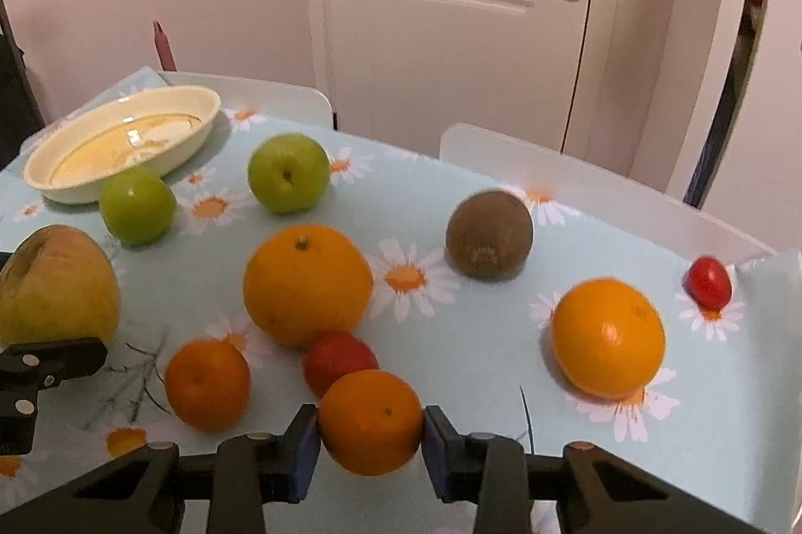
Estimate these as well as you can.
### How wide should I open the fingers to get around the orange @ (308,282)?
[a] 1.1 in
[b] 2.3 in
[b]

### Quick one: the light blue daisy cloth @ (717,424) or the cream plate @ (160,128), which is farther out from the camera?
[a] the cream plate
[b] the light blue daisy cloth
[a]

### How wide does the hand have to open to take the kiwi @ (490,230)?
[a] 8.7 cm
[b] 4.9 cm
[b]

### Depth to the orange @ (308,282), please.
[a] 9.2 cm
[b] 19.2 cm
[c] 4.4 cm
[b]

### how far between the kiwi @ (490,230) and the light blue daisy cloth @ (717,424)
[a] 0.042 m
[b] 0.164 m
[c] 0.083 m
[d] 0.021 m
[b]

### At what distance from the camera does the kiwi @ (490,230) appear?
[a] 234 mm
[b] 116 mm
[a]

